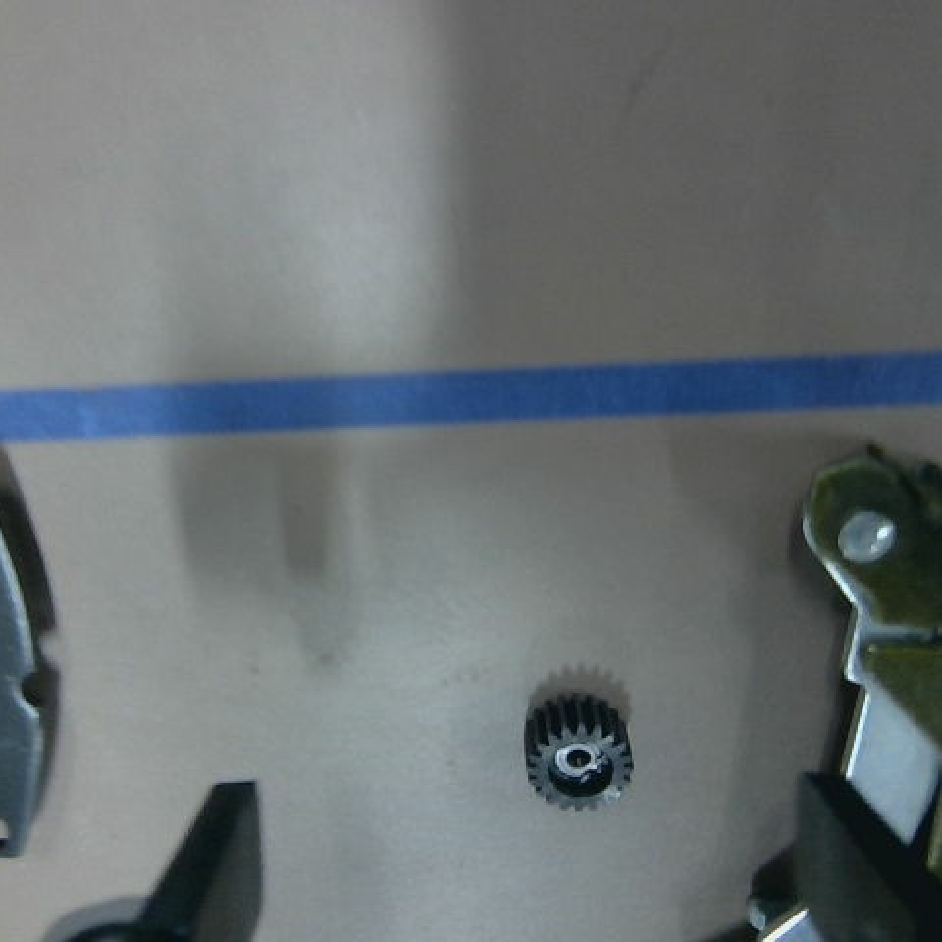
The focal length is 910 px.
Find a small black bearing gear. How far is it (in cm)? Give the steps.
Pixel: (579, 764)
Endpoints: (579, 695), (579, 809)
Size in pixels = 809 - 695 = 114 px
Actual size ≈ 2.3 cm
Depth = focal length · actual size / size in pixels = 910 · 2.3 / 114 = 18.4 cm
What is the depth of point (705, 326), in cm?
15.7
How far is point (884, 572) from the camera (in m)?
0.155
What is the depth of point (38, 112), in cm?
14.4
